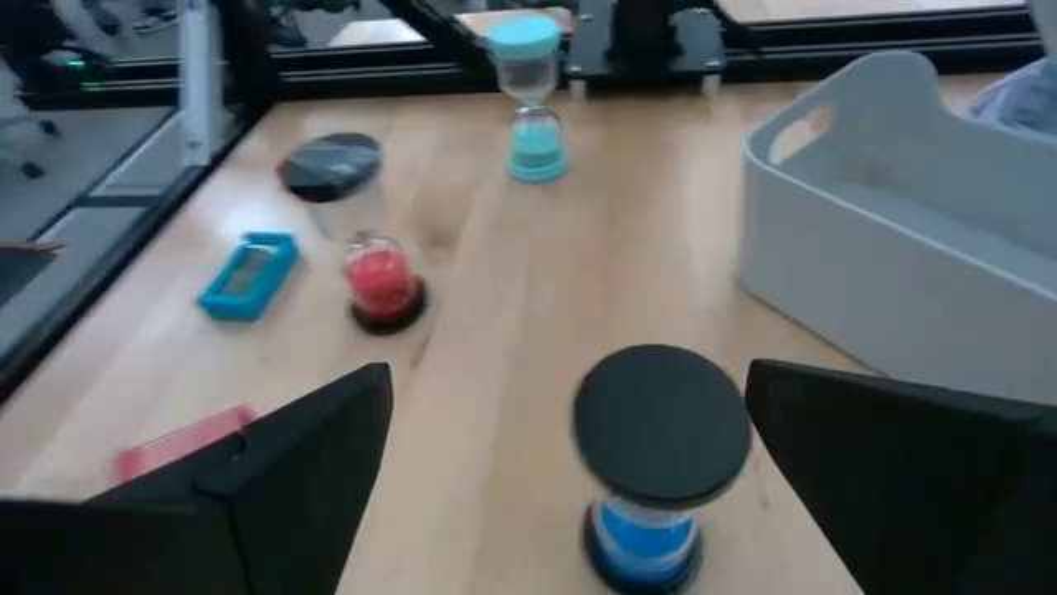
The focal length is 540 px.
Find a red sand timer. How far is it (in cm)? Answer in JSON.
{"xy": [387, 288], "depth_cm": 28.7}
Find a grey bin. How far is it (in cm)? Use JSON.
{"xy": [897, 195], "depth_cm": 32.1}
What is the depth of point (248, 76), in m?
0.500
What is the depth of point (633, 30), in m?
0.428
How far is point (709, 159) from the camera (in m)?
0.375
